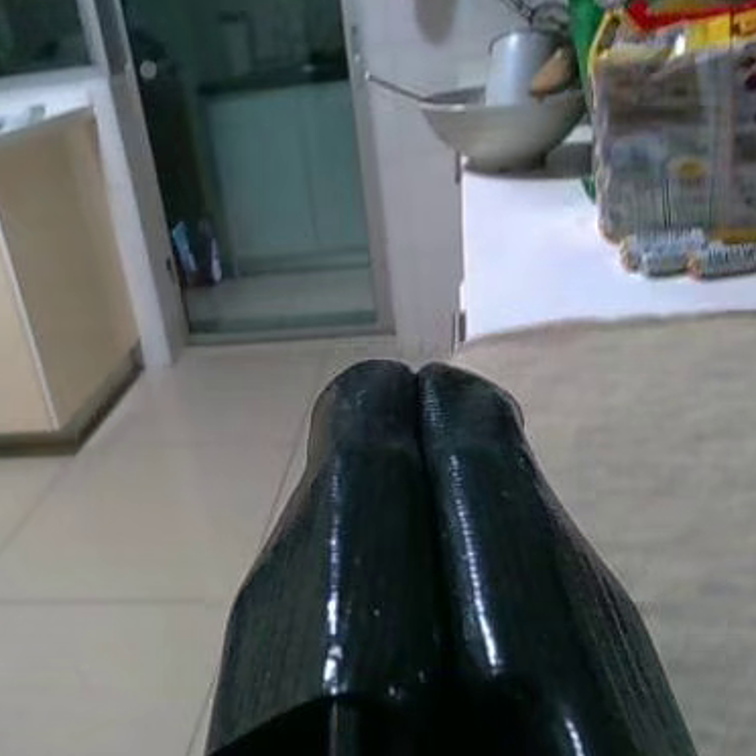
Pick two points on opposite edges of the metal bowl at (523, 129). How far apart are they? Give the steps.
Actual size ≈ 12.4 cm
Edge pixels: (433, 129), (572, 129)
Size in pixels = 572 − 433 = 139 px
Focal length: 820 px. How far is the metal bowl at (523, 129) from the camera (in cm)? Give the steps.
Depth = focal length × actual size ÷ size in pixels = 820 × 12.4 ÷ 139 = 73.2 cm
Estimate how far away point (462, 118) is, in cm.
72.3
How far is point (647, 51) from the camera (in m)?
0.476
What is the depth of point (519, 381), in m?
0.356
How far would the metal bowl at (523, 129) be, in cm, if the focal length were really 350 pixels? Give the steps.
Depth = focal length × actual size ÷ size in pixels = 350 × 12.4 ÷ 139 = 31.2 cm
